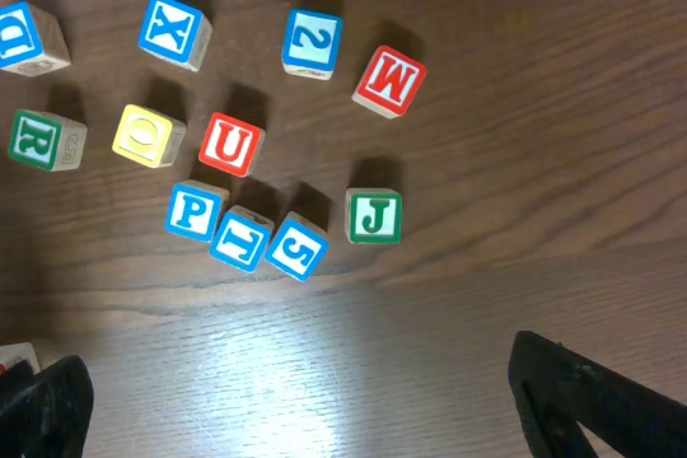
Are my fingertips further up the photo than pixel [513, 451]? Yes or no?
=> Yes.
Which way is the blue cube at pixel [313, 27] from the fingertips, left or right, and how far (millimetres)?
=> Right by 14 mm.
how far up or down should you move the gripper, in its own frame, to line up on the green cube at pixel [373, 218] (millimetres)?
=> Down by 26 mm.
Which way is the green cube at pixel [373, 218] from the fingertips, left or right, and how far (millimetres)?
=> Right by 51 mm.
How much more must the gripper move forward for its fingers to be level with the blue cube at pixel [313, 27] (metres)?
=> 0.180 m.
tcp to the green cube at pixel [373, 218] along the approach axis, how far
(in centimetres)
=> 15.4 cm.
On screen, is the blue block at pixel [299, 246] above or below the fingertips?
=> Above.
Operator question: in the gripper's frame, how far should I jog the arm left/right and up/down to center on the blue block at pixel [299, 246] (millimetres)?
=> Right by 7 mm, down by 43 mm.
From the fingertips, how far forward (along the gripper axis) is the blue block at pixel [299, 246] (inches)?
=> 6.0 in.
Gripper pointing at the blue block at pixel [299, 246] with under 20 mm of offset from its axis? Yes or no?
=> No.
